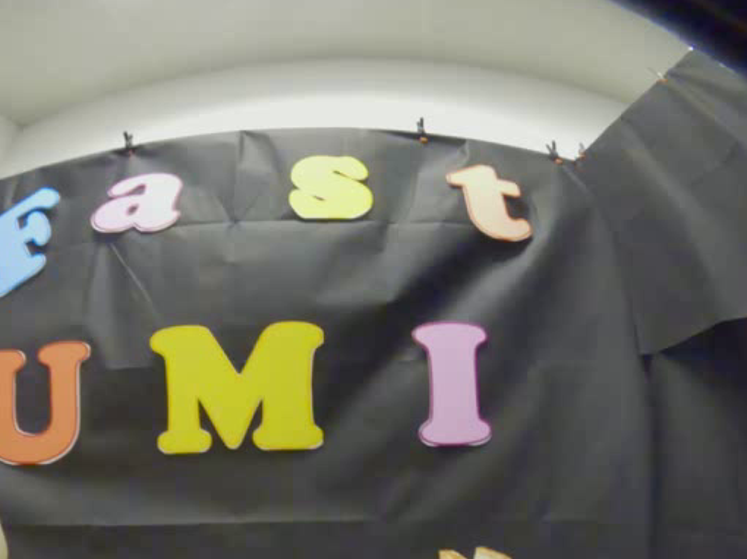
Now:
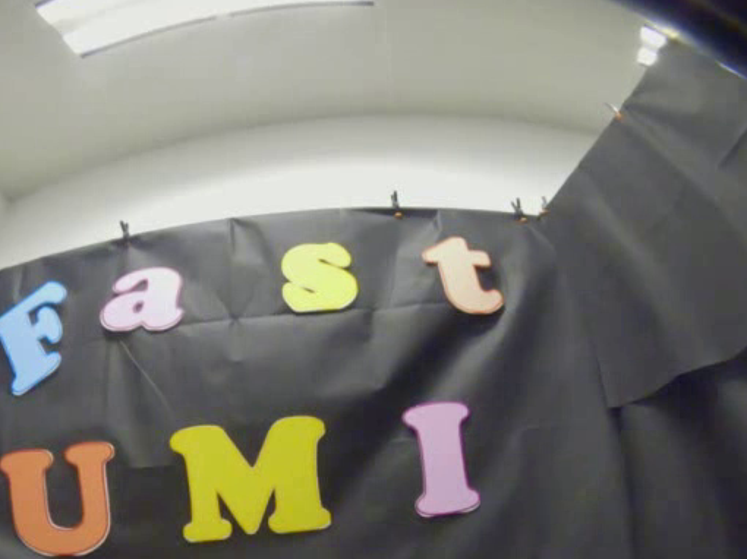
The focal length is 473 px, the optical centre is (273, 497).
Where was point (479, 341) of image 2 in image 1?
[502, 268]
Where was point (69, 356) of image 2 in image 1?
[55, 258]
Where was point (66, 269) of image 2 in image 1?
[62, 178]
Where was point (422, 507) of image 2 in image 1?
[426, 434]
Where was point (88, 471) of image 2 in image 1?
[61, 373]
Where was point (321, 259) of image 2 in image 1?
[335, 171]
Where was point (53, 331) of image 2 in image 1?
[41, 234]
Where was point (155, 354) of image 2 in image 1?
[145, 255]
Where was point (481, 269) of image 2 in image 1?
[509, 198]
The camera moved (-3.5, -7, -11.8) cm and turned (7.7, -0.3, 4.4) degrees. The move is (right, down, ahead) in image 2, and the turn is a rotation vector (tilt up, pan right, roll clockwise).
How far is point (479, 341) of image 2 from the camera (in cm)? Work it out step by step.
In image 1: (502, 268)
Lens distortion: too large to triangulate
Depth by eye ≈ 105.9 cm
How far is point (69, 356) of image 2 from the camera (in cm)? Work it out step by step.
In image 1: (55, 258)
Lens distortion: too large to triangulate
Depth by eye ≈ 114.2 cm
